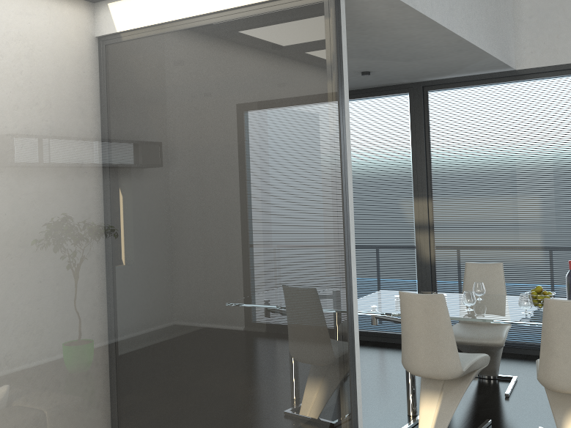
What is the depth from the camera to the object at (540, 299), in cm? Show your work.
Opposite edges: (528, 292), (554, 295)
True span across the line of sight ≈ 18.3 cm
Apparent span = √((554 − 528)² + (295 − 292)²) = 26 px
Focal length ≈ 650 px
Distance = focal length × true span / apparent span = 650 × 18.3 / 26 = 457.5 cm
